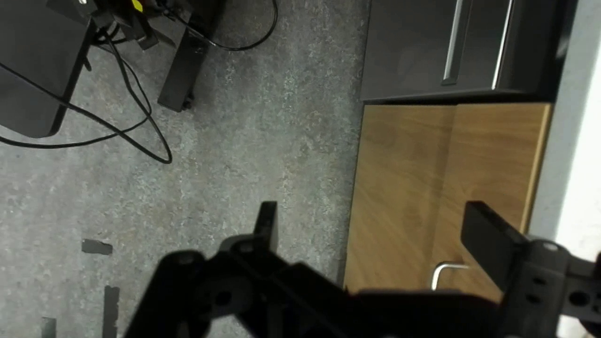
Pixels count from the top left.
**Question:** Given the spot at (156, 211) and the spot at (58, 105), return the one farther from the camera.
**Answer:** spot at (156, 211)

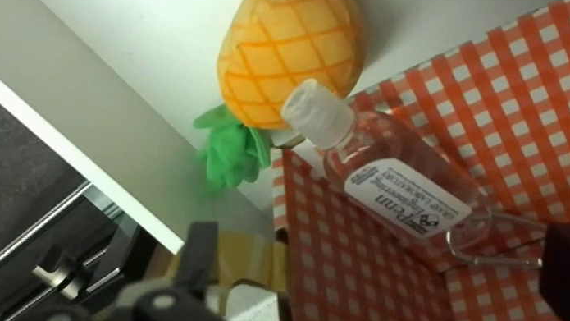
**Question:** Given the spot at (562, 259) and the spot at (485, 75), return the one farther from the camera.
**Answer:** spot at (485, 75)

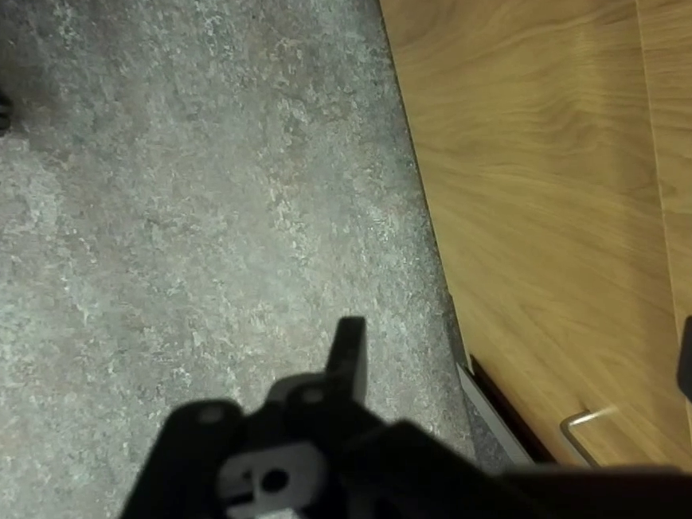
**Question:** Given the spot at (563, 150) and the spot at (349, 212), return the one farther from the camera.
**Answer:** spot at (349, 212)

